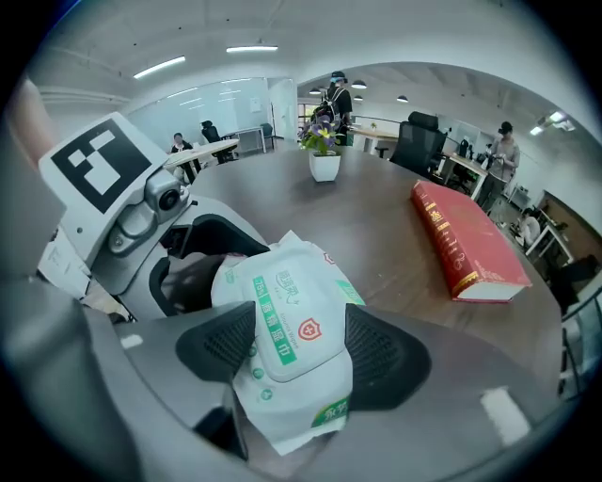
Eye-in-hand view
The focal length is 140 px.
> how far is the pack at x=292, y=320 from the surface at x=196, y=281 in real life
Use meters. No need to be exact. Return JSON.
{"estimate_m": 0.15}
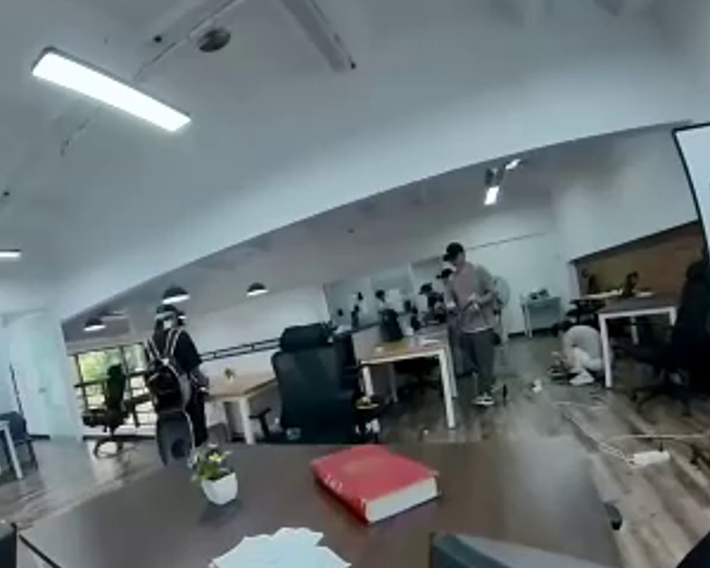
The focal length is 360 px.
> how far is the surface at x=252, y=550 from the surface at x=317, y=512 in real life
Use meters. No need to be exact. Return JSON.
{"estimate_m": 0.21}
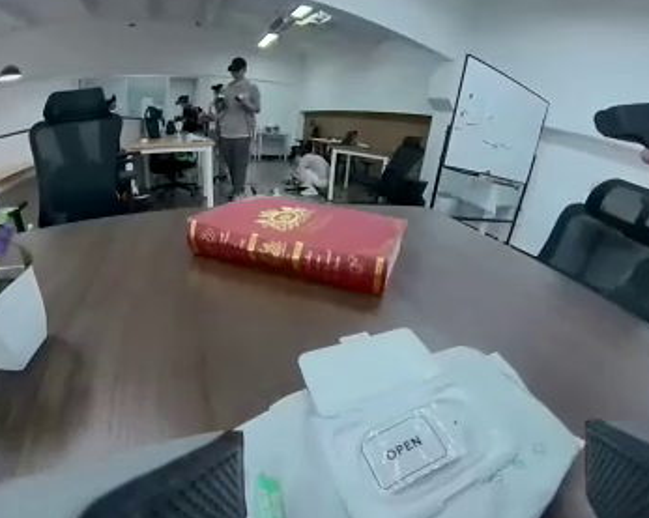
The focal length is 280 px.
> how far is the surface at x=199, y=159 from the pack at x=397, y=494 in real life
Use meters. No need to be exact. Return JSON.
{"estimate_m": 4.34}
